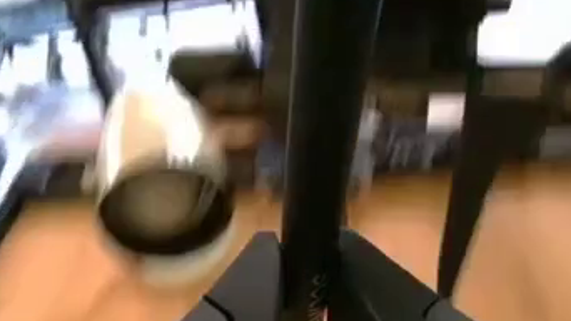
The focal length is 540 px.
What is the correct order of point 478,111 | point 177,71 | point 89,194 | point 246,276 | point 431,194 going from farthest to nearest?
1. point 89,194
2. point 431,194
3. point 177,71
4. point 478,111
5. point 246,276

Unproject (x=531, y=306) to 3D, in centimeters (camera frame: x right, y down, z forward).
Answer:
(19.5, 11.7, 45.2)

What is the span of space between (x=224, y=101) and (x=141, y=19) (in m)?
0.77

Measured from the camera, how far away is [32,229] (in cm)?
61.6

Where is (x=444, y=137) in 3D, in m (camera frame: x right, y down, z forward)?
(0.168, -0.024, 0.598)

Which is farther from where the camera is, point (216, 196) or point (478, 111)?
point (216, 196)

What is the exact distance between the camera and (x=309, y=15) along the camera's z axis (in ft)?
0.25

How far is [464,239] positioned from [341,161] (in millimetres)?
126

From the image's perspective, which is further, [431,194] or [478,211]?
[431,194]

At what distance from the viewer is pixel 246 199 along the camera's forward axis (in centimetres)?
60.8

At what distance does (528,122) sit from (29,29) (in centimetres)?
359.6

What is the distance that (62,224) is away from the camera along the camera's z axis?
24.32 inches

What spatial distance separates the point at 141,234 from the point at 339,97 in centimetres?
40.6

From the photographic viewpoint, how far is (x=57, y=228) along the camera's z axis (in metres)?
0.61

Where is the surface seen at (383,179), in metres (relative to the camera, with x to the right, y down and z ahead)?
(0.104, 0.021, 0.605)

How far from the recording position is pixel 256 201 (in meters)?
0.60

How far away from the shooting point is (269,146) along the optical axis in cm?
64.4

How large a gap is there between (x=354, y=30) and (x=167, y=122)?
397mm

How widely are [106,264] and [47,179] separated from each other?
0.607ft

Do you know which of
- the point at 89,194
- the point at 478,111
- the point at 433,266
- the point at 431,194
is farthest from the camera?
the point at 89,194

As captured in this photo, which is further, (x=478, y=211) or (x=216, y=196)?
(x=216, y=196)

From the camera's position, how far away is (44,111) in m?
2.77

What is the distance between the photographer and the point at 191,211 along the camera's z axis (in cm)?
46.7
